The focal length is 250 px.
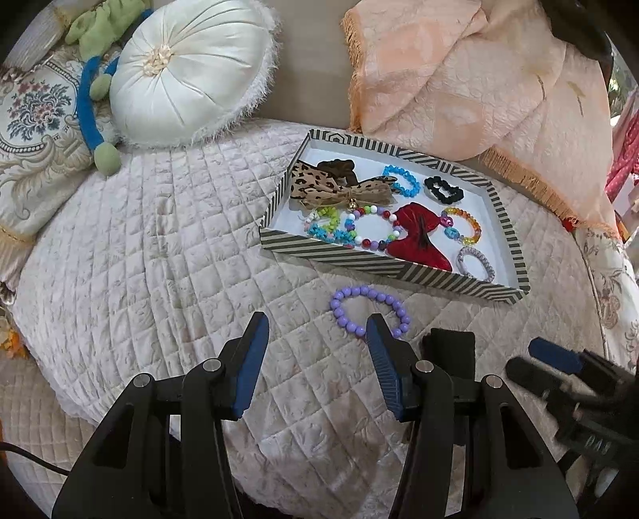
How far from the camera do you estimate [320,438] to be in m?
0.161

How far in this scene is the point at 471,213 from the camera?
33.4cm

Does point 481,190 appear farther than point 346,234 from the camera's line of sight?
Yes

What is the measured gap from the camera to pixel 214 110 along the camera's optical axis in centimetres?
33.6

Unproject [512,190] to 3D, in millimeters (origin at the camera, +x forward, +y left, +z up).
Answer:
(416, -453, 164)

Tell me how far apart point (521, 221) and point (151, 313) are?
0.598 metres

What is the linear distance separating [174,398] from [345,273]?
20.9cm

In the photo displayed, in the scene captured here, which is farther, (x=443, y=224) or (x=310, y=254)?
(x=443, y=224)

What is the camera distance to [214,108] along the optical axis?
33.4 cm

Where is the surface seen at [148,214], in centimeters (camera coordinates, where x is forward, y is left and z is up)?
(27.8, 23.0, 6.5)

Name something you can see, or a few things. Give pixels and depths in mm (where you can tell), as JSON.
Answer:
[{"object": "black pouch", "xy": [449, 359], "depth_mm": 177}, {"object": "red bow", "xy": [419, 236], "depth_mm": 265}, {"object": "round white cushion", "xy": [191, 71], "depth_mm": 285}, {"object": "peach fringed blanket", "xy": [479, 80], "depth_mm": 293}, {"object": "purple bead bracelet", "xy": [369, 309]}, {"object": "leopard bow", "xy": [319, 185], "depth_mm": 278}]

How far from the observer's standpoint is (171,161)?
351 millimetres

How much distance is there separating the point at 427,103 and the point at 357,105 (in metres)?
0.139

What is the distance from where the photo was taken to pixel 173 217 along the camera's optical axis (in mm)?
279

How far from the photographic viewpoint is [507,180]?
41.2 cm

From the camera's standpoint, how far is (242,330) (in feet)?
0.681

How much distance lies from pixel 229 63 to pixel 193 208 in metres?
0.259

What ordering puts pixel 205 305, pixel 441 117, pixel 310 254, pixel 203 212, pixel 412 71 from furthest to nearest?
1. pixel 441 117
2. pixel 412 71
3. pixel 203 212
4. pixel 310 254
5. pixel 205 305
